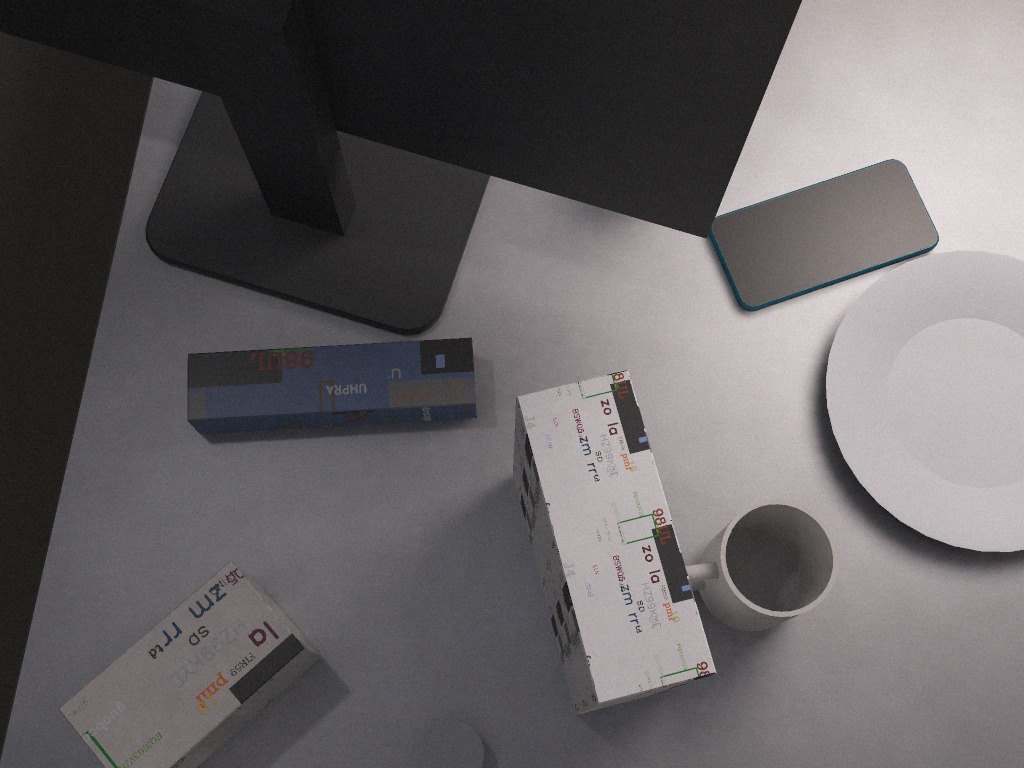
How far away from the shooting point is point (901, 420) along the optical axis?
2.872 ft

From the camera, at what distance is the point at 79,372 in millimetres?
1500

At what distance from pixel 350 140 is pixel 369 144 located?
0.014m

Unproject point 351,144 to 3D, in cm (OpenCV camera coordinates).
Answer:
(-11.6, -17.2, 92.2)

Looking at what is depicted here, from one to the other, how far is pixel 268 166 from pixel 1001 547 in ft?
1.760

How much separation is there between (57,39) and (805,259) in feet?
1.698

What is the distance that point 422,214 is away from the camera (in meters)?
0.908

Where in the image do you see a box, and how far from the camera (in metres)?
(331, 386), 0.843 metres

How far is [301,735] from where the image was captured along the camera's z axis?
81.9 centimetres

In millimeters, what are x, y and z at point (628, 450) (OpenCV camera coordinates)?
(61, 35, 669)

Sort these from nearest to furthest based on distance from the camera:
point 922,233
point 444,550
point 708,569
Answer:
1. point 708,569
2. point 444,550
3. point 922,233

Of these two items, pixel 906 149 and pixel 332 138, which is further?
pixel 906 149

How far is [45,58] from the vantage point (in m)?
1.300

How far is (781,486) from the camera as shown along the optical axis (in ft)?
2.842

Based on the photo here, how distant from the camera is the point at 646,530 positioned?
657 millimetres

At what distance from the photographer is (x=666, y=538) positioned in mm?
656

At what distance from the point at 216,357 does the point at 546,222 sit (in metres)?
0.251

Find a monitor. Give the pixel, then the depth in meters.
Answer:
(433, 91), 0.713 meters

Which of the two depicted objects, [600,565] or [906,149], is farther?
[906,149]
